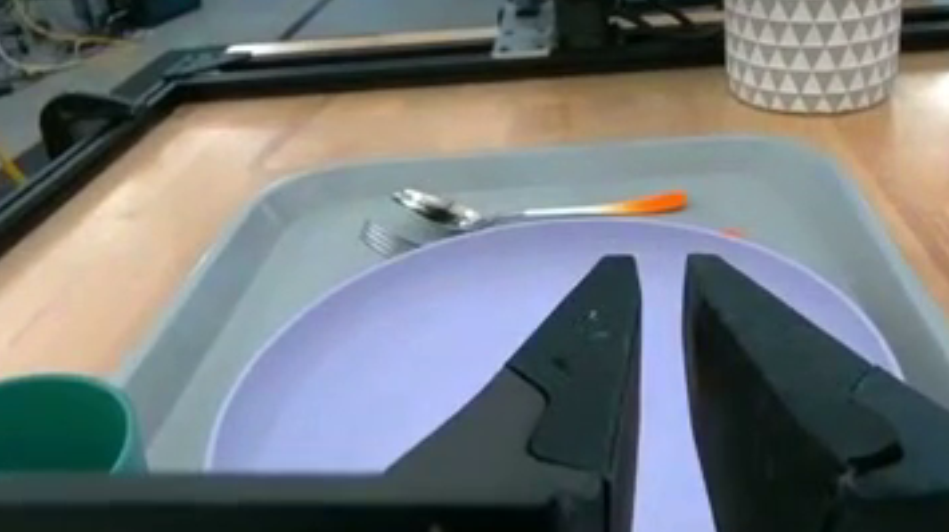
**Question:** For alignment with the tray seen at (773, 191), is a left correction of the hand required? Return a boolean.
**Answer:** False

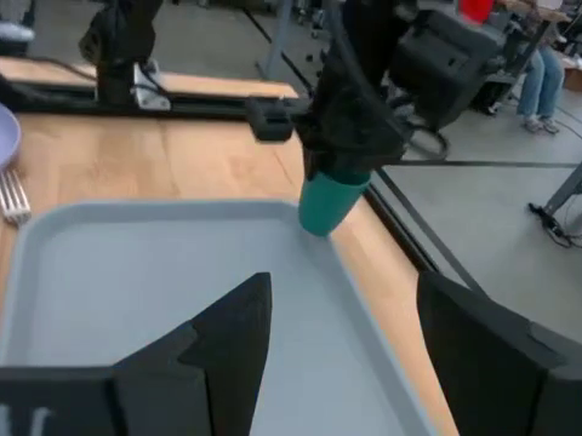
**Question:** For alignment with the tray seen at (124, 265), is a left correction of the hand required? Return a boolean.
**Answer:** True

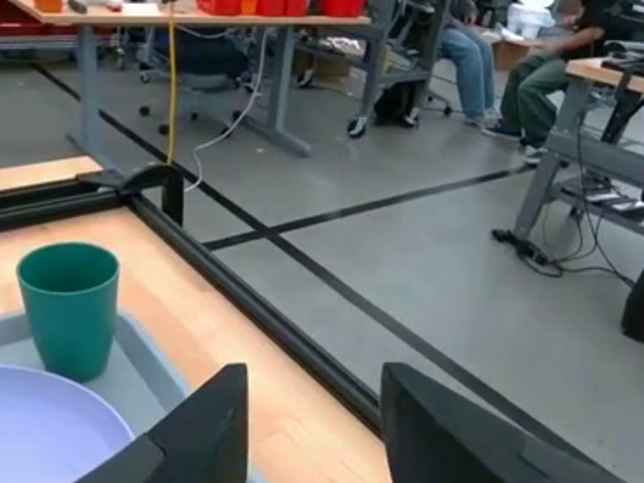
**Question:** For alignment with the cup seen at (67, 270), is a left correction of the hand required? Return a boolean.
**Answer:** True

